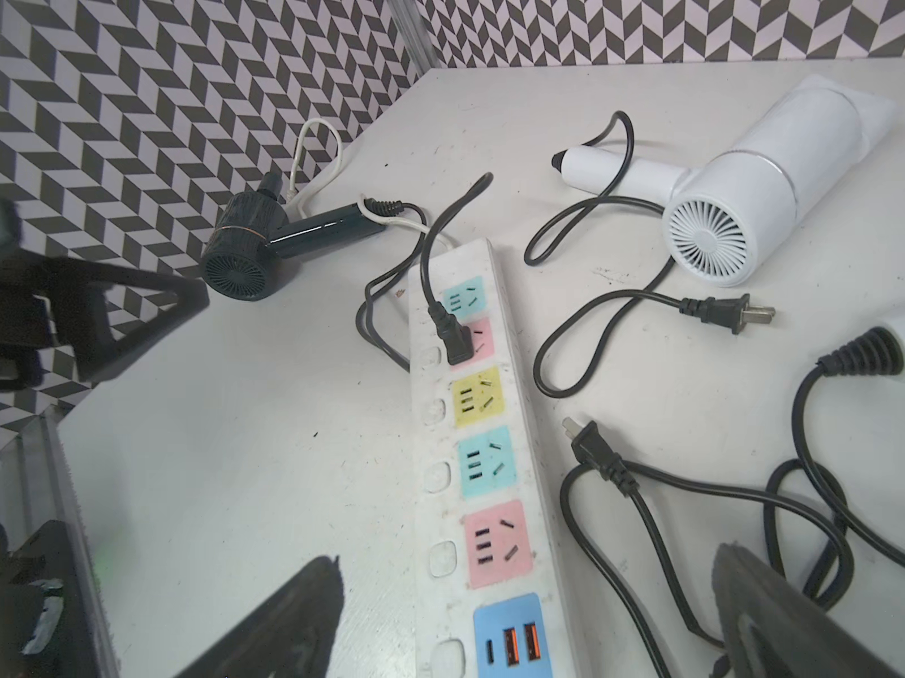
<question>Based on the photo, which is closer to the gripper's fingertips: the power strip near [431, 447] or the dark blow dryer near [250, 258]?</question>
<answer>power strip</answer>
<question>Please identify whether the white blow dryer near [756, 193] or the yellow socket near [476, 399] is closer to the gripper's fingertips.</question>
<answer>yellow socket</answer>
